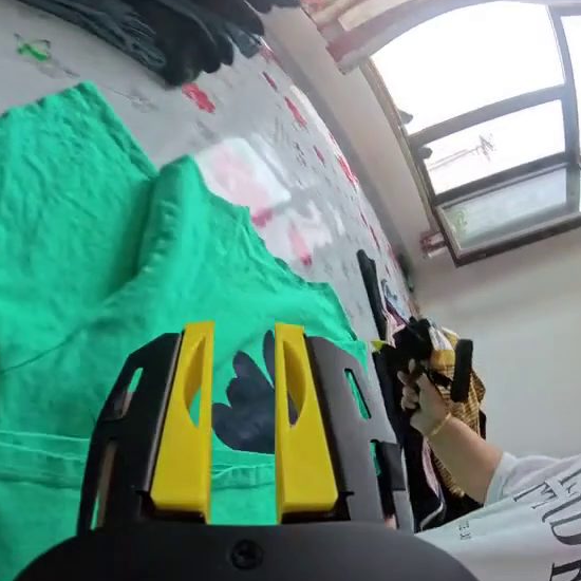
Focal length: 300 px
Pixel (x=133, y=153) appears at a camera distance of 25.2 cm.
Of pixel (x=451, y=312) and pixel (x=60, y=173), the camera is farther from pixel (x=451, y=312).
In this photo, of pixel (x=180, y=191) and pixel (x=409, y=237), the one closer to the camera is pixel (x=180, y=191).
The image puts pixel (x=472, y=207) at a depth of 225.0 cm.
